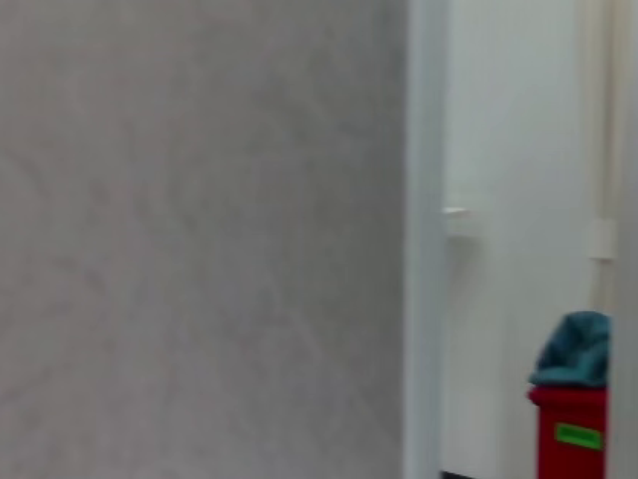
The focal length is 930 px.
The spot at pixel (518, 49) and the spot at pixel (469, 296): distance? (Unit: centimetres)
72.6 centimetres
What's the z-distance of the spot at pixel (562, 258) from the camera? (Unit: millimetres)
2528 millimetres
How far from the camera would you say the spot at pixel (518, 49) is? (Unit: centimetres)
259.8 centimetres
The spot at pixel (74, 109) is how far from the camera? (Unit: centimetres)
67.7 centimetres
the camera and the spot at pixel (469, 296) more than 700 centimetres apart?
no
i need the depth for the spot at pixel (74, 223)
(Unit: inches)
26.9 inches
